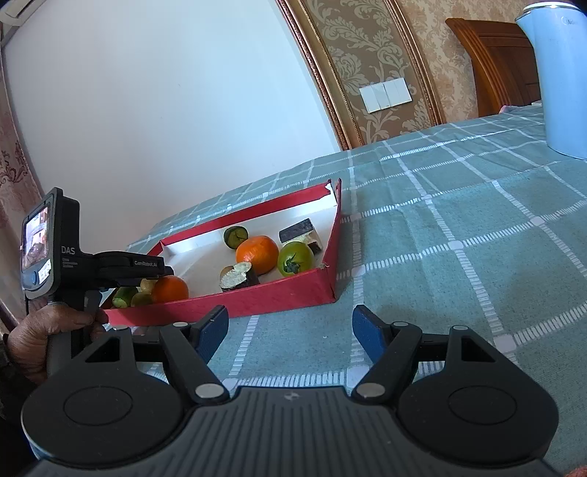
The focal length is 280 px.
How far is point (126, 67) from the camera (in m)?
0.712
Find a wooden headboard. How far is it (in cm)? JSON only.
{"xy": [496, 86], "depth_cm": 64.8}
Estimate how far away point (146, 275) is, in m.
0.240
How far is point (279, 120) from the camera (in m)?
0.852
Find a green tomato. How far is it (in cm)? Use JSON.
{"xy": [296, 257], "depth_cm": 23.1}
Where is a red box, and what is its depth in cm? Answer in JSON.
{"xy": [312, 287], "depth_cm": 19.8}
